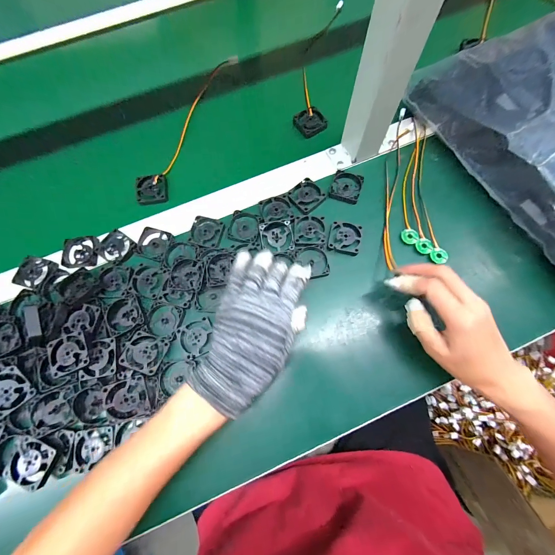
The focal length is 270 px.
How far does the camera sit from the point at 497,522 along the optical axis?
53.1cm

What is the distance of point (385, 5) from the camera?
235 mm

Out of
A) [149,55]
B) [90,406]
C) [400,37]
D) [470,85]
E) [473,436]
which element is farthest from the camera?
[149,55]

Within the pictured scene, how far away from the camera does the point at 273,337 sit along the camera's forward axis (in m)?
0.247

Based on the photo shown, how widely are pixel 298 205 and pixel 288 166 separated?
0.232ft

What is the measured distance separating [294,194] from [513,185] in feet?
0.856

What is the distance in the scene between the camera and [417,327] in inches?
10.64

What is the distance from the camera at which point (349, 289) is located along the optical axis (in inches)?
13.30

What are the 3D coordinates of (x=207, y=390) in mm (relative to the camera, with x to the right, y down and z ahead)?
(-59, 96, 233)

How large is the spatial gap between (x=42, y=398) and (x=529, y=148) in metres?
0.599

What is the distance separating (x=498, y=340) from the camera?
0.258m

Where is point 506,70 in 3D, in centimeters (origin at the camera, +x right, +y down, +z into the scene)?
(26.7, -24.1, 32.0)

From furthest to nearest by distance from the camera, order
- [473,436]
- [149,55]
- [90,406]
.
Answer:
[149,55]
[473,436]
[90,406]

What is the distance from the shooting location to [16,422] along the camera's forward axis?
0.978 ft

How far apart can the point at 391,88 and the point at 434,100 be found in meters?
0.131

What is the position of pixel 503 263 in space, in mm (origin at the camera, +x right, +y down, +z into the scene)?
(308, -19, 374)

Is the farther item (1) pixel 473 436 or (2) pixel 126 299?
(1) pixel 473 436

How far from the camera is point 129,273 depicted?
34.3 centimetres

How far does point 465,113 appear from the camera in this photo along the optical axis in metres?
0.340

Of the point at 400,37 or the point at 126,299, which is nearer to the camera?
the point at 400,37

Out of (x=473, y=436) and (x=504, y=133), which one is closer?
(x=504, y=133)

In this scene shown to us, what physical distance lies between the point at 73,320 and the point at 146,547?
1.089 meters
